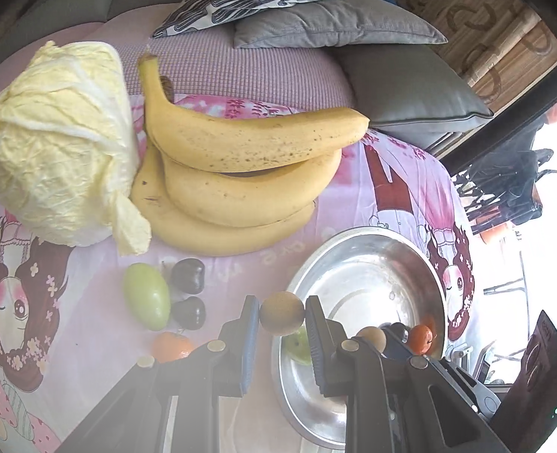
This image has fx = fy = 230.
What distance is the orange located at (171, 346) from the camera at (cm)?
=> 13.8 cm
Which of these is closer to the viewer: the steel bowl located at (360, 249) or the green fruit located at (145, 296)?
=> the green fruit
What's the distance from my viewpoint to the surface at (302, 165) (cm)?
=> 18.7 cm
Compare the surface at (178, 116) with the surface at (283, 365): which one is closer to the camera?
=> the surface at (178, 116)
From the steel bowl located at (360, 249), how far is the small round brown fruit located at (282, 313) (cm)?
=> 14.7 cm
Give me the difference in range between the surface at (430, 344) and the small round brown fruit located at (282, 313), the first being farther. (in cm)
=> 9.3 cm
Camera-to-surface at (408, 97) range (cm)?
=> 32.1 cm
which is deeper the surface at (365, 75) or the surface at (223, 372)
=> the surface at (365, 75)
